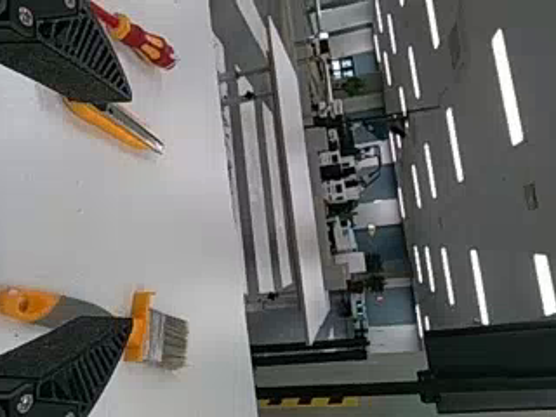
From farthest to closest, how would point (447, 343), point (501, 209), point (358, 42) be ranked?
point (358, 42), point (501, 209), point (447, 343)

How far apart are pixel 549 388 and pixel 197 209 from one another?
1.56 meters

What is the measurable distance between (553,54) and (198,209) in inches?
150.01

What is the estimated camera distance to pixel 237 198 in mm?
3107

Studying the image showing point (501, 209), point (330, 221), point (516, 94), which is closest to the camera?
point (516, 94)

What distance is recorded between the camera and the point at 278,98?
134.9cm

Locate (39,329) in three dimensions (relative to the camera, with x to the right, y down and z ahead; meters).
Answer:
(-0.164, 0.083, 0.253)

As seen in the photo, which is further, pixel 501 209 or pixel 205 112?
pixel 501 209

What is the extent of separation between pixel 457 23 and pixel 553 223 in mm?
3348

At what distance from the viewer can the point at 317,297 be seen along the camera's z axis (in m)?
1.56

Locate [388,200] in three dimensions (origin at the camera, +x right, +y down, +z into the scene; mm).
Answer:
(3932, -282, 13594)

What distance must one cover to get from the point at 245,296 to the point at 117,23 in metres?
2.69

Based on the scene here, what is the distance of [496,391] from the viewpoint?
151.6 cm

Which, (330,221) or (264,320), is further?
(330,221)

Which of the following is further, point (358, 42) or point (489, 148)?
point (358, 42)

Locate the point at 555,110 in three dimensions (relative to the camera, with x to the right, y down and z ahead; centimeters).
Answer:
(238.5, -84.8, 327.3)

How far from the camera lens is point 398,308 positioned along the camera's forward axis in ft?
43.56

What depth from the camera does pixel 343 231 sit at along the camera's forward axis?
9.67 metres

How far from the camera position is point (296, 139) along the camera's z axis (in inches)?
62.50

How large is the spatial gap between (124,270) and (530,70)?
433.2 centimetres

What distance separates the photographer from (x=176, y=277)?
450mm

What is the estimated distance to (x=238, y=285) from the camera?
2.126 feet

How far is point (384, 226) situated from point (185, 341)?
1377.8 cm
